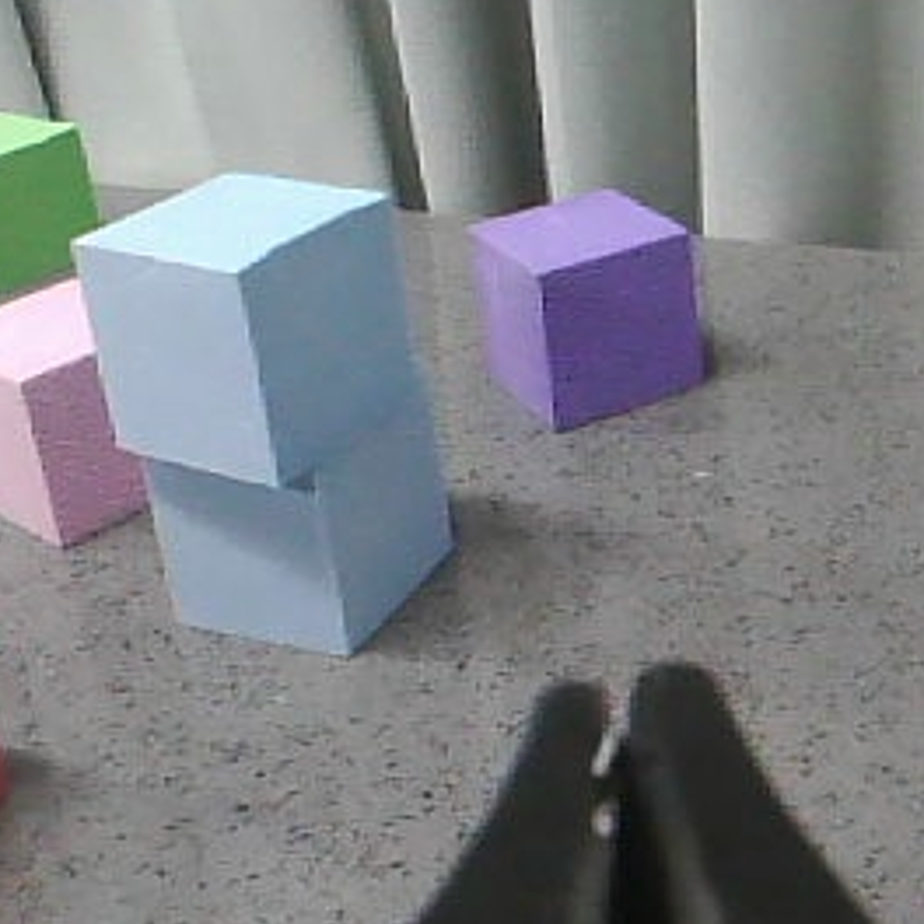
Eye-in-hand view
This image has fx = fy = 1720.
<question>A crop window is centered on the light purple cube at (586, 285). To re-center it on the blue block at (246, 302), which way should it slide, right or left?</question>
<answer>left</answer>
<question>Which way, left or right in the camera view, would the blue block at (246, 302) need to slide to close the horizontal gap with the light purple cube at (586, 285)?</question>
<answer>right</answer>
